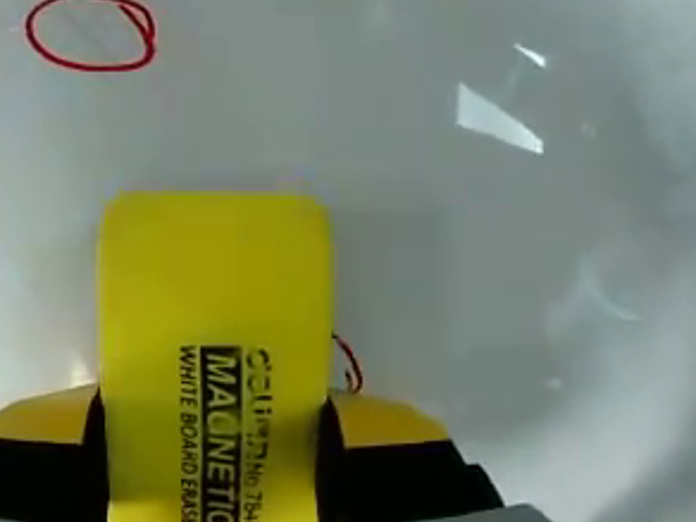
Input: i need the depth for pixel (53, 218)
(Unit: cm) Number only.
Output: 11.2
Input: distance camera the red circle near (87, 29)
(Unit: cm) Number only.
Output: 11.3
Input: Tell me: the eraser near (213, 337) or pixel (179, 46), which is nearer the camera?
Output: eraser near (213, 337)
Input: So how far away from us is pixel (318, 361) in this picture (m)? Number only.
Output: 0.102
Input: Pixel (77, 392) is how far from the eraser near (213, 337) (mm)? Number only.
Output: 31
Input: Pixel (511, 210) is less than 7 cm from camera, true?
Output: no
